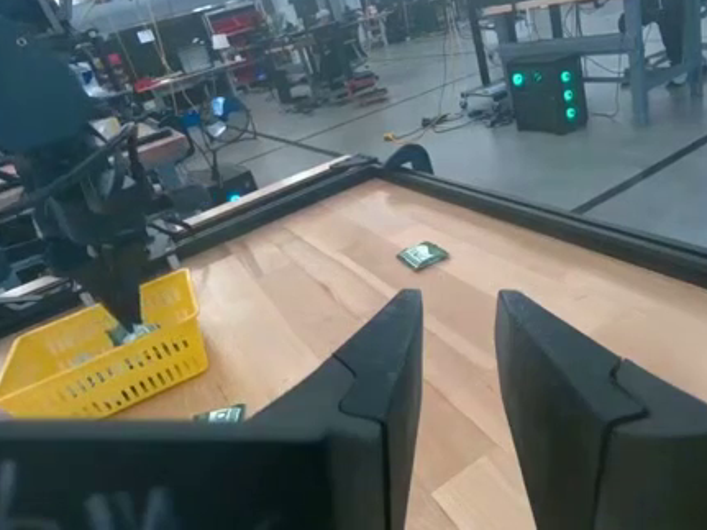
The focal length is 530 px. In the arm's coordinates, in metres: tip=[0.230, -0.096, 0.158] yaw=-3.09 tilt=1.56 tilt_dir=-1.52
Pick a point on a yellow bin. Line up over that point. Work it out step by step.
Yellow bin: at (72, 376)
Where the gripper would land: below the picture
Error right in the picture ≈ -0.300 m
Error up in the picture ≈ 0.228 m
Picture right, in the arm's axes = (cos(yaw), sin(yaw)) = (cos(-3.09), sin(-3.09)) = (-0.999, -0.052)
Picture up, in the arm's axes = (-sin(yaw), cos(yaw)) = (0.052, -0.999)
Move = error right × picture right + error up × picture up = -0.300 × (-0.999, -0.052) + 0.228 × (0.052, -0.999) = (0.312, -0.212) m
Goal = tip + move = (0.230, -0.096) + (0.312, -0.212) = (0.542, -0.308) m
Length of the move = √(0.312² + (-0.212)²) = 0.377 m
Already lined up (within 0.02 m)? 0.377 ≥ 0.02, so no
